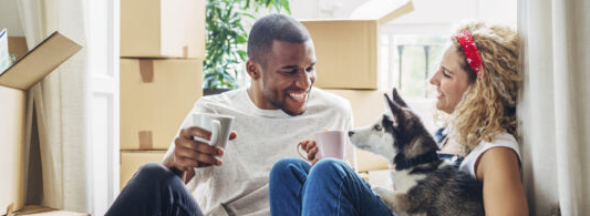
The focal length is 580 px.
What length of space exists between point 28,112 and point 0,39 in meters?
0.23

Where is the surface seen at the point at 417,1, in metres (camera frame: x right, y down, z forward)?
(0.74, -0.64, 3.52)

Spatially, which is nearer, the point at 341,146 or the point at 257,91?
the point at 341,146

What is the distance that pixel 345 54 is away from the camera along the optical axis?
2402 millimetres

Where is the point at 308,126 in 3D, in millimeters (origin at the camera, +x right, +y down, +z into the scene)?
(39, 56, 1727)

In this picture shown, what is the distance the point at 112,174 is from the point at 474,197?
1167 mm

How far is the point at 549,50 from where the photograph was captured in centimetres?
112

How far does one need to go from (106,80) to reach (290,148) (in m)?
0.62

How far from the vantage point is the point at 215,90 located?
2.82 meters

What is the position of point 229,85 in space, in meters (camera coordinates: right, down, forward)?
(-0.37, -0.12, 3.23)

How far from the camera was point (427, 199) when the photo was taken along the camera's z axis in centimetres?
123

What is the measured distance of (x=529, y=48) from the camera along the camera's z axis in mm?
1161

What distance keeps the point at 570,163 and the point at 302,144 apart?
0.65 m

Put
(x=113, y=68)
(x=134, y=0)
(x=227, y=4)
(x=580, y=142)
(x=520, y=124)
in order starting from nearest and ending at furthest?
(x=580, y=142) < (x=520, y=124) < (x=113, y=68) < (x=134, y=0) < (x=227, y=4)

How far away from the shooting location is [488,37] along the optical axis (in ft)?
4.15

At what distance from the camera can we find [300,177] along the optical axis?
4.51 feet

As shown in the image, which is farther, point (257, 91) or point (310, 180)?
point (257, 91)

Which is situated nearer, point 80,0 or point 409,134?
point 409,134

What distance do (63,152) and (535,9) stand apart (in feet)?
3.87

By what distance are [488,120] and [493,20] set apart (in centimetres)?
28

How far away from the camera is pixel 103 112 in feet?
5.95

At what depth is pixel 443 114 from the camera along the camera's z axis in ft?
5.23

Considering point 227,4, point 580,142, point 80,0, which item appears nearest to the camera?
point 580,142
